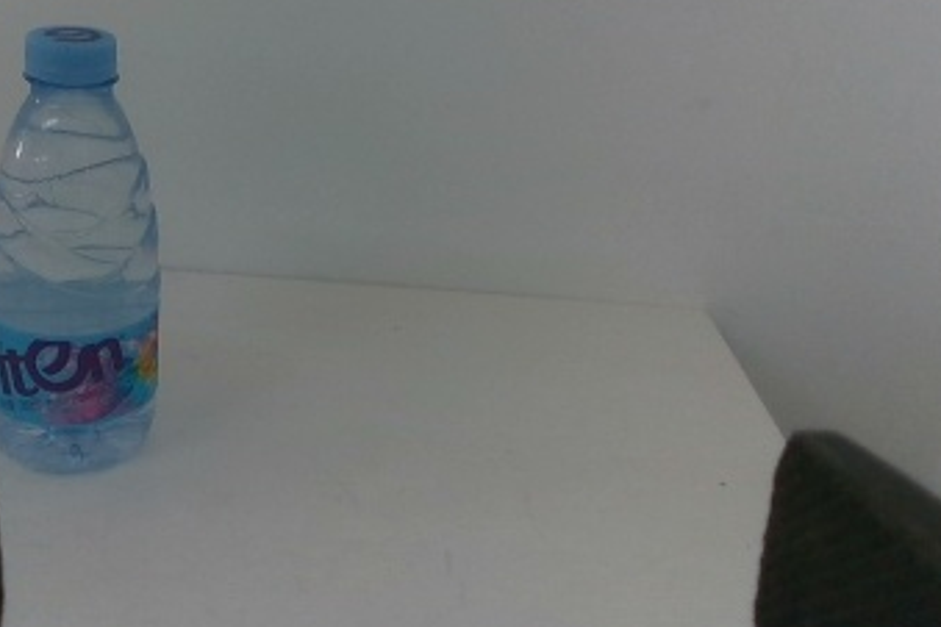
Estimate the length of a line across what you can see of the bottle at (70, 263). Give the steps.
Actual span ≈ 16.4 cm
Opposite edges: (70, 29), (70, 470)
Apparent span = 470 − 29 = 441 px
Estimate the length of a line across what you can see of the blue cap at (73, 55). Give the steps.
Actual span ≈ 3.0 cm
Opposite edges: (26, 55), (115, 55)
Apparent span = 115 − 26 = 89 px
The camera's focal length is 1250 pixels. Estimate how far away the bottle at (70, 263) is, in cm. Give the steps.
Depth = focal length × actual span ÷ apparent span = 1250 × 16.4 ÷ 441 = 46.5 cm
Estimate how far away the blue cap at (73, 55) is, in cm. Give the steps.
Depth = focal length × actual span ÷ apparent span = 1250 × 3.0 ÷ 89 = 42.1 cm
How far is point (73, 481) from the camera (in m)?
0.464
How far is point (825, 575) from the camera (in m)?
0.105
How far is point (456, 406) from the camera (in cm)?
54.6
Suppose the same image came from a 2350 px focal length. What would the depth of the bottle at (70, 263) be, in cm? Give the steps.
Depth = focal length × actual span ÷ apparent span = 2350 × 16.4 ÷ 441 = 87.4 cm
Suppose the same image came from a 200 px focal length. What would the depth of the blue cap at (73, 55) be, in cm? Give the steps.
Depth = focal length × actual span ÷ apparent span = 200 × 3.0 ÷ 89 = 6.7 cm
